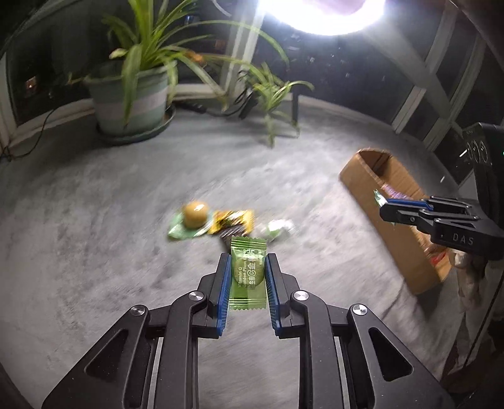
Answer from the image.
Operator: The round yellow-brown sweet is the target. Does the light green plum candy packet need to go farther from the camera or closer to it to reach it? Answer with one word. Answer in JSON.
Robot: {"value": "farther"}
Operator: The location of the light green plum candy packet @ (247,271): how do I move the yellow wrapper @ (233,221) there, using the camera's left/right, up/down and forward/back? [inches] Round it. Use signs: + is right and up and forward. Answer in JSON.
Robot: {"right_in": 1, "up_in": -1, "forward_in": -4}
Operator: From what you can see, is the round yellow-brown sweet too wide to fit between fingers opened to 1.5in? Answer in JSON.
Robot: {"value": false}
